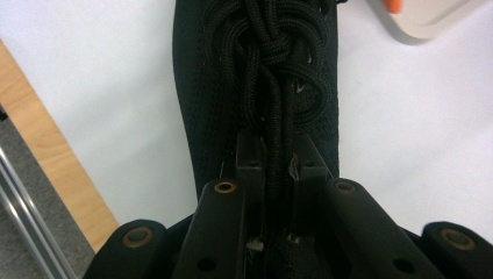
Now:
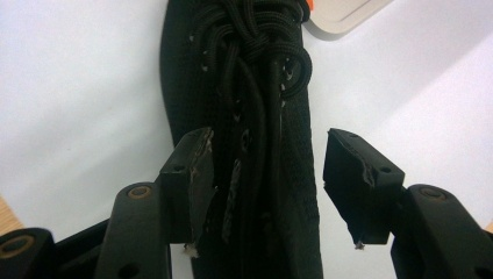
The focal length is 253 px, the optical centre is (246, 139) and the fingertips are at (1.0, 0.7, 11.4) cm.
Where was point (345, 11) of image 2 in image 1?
[435, 13]
